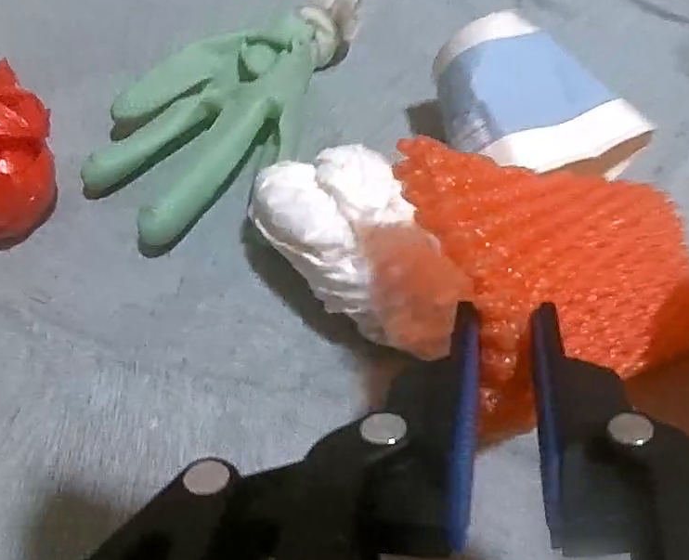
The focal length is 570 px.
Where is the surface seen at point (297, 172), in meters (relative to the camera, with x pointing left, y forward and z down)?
(0.016, 0.181, -0.034)

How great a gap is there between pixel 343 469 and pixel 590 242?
102 millimetres

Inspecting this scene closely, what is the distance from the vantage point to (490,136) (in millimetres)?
197

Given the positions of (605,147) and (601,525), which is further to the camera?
(605,147)

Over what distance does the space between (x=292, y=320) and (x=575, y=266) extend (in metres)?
0.09

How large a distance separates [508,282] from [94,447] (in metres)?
0.13

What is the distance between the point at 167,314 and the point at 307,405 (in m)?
0.06

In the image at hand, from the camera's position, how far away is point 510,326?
0.12m

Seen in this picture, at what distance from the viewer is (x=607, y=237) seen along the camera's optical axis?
5.87 inches

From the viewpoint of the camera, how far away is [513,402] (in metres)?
0.12

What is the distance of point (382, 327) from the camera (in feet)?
0.54

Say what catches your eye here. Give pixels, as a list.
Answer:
- orange foam net [566, 253]

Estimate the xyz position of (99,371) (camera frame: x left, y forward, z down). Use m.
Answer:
(0.082, 0.176, 0.032)

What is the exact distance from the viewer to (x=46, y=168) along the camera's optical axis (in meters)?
0.20

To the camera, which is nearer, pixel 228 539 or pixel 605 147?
pixel 228 539

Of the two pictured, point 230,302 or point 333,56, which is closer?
point 230,302

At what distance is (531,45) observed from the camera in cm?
20.9

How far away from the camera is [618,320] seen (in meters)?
0.14
